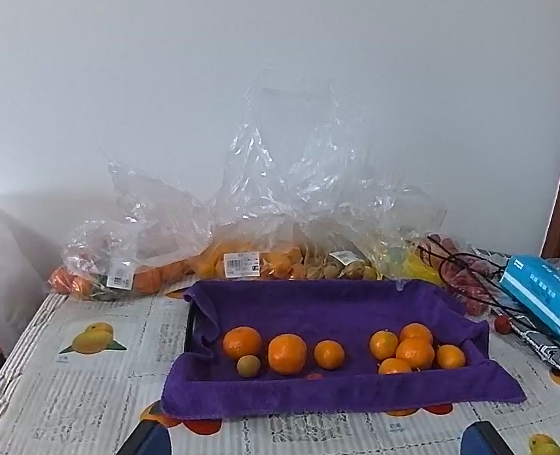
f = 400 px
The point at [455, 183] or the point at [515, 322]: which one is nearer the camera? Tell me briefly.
Going with the point at [515, 322].
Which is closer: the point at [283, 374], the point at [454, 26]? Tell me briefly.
The point at [283, 374] sits closer.
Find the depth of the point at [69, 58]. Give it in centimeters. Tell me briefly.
Looks like 56.5cm.
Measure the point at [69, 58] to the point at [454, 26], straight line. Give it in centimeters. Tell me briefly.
63.8cm
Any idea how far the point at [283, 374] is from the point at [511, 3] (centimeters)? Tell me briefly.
roughly 74.1cm
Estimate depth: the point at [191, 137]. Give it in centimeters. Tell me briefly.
About 64.0cm.
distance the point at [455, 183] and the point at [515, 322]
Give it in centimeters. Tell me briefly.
About 29.7cm apart.
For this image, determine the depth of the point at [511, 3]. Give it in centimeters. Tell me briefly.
57.6cm or so.
